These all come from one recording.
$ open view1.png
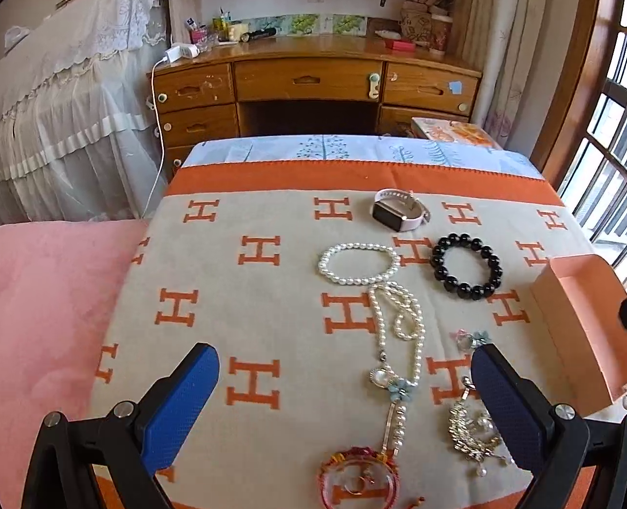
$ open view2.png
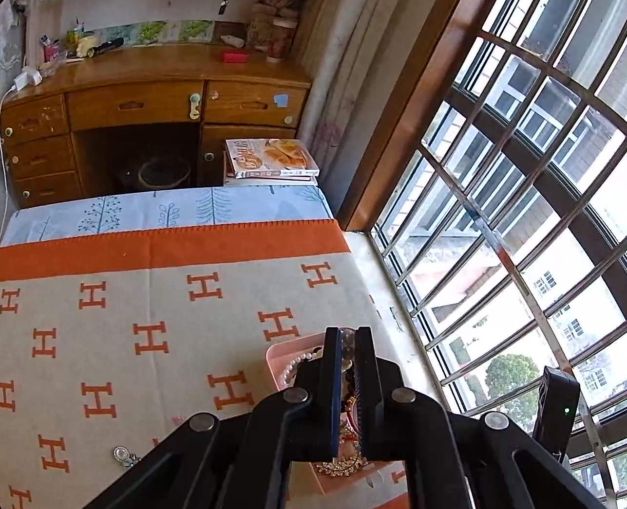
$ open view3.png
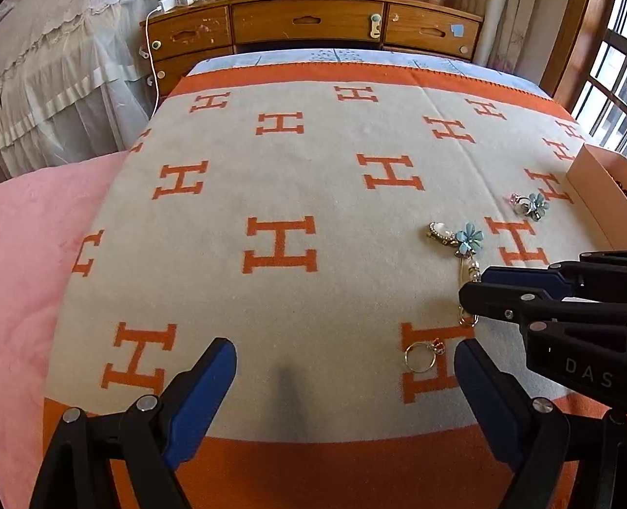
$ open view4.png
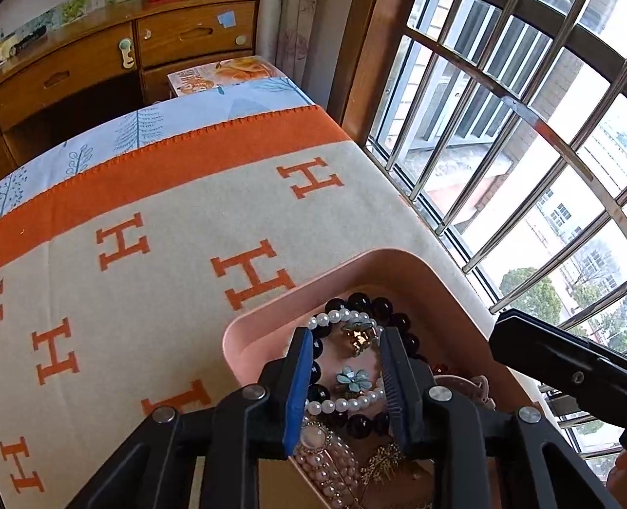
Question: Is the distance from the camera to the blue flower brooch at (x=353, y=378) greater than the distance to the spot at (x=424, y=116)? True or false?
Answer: False

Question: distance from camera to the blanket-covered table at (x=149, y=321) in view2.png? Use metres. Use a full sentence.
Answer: The range from the camera to the blanket-covered table at (x=149, y=321) in view2.png is 0.345 m.

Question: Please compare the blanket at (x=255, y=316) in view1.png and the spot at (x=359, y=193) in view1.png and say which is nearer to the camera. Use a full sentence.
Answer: In the comparison between the blanket at (x=255, y=316) in view1.png and the spot at (x=359, y=193) in view1.png, the closer to the camera is the blanket at (x=255, y=316) in view1.png.

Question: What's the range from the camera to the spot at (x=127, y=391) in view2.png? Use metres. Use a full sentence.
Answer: Along the camera's viewing axis, the spot at (x=127, y=391) in view2.png is 0.280 m out.

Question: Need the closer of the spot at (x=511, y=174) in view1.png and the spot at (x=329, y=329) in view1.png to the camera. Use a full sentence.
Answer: Depth-wise, of the spot at (x=511, y=174) in view1.png and the spot at (x=329, y=329) in view1.png, the nearer is the spot at (x=329, y=329) in view1.png.

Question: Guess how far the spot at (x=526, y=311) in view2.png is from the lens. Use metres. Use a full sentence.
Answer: The spot at (x=526, y=311) in view2.png sits 0.506 m from the camera.

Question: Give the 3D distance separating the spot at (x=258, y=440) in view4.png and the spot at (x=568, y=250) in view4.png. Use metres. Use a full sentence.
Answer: The spot at (x=258, y=440) in view4.png and the spot at (x=568, y=250) in view4.png are 0.554 m apart.

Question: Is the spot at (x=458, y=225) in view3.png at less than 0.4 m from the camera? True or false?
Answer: True

